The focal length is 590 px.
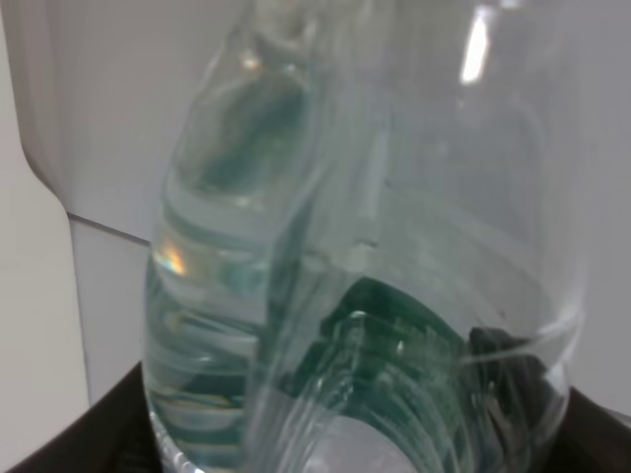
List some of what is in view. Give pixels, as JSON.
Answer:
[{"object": "bottle", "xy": [355, 277]}]

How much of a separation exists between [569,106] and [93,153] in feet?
0.710

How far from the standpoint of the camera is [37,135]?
0.258m

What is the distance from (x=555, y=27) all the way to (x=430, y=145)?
0.063 meters

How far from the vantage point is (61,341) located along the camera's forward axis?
326 mm

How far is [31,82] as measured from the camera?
0.242 m

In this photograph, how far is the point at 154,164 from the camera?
0.967 ft

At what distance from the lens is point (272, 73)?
25.4 cm

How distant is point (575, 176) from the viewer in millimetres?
233

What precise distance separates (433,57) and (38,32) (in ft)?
0.508

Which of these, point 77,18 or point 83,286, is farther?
point 83,286

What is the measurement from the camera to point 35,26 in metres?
0.234

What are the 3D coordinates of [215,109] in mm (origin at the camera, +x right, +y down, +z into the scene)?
(-44, -59, 268)

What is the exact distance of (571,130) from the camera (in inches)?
8.80

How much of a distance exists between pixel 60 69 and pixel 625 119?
0.229 metres

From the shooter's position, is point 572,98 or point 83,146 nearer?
point 572,98

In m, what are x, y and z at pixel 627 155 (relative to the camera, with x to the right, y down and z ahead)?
(0.119, -0.032, 0.227)
